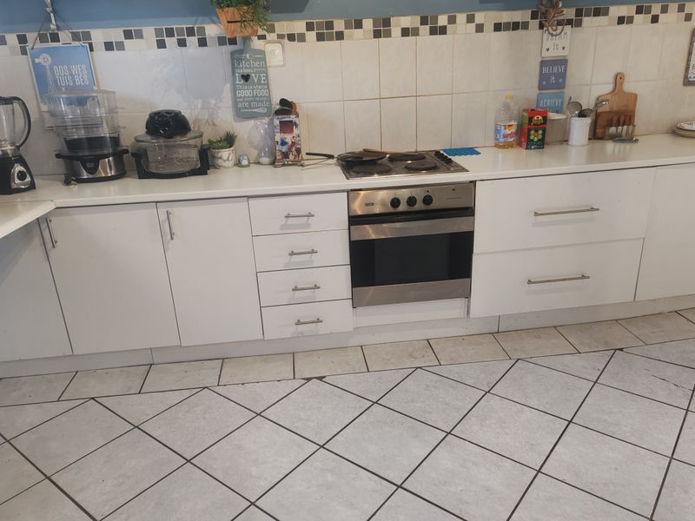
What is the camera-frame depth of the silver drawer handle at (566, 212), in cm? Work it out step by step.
Edges: (533, 214), (599, 209)
Real size across the view ≈ 32.1 cm
Size in pixels = √((599 - 533)² + (214 - 209)²) = 66 px
Focal length ≈ 540 px
Depth = focal length × real size / size in pixels = 540 × 32.1 / 66 = 262.6 cm
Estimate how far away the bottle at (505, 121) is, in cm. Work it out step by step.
Edges: (506, 94), (505, 148)
Real size across the view ≈ 29.6 cm
Size in pixels = √((506 - 505)² + (148 - 94)²) = 54 px
Depth = focal length × real size / size in pixels = 540 × 29.6 / 54 = 296.0 cm
